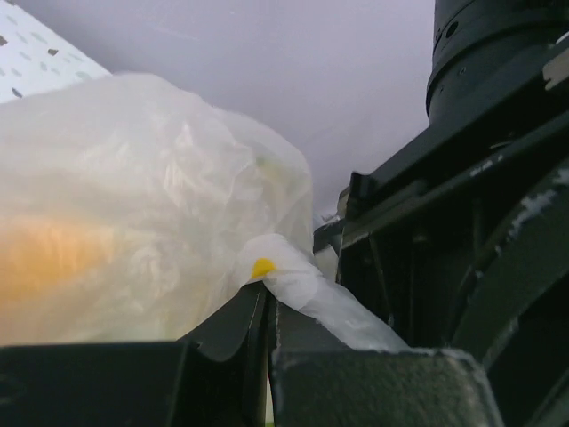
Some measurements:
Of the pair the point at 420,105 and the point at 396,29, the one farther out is the point at 420,105.
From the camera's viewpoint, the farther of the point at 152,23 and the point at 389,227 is the point at 152,23.
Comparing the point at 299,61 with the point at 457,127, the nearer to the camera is the point at 457,127.
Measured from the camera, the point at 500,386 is 2.9 inches away.
